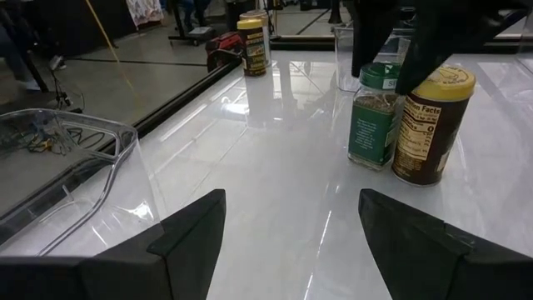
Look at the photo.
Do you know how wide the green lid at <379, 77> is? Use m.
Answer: about 0.033 m
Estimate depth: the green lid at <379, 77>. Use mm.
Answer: about 244 mm
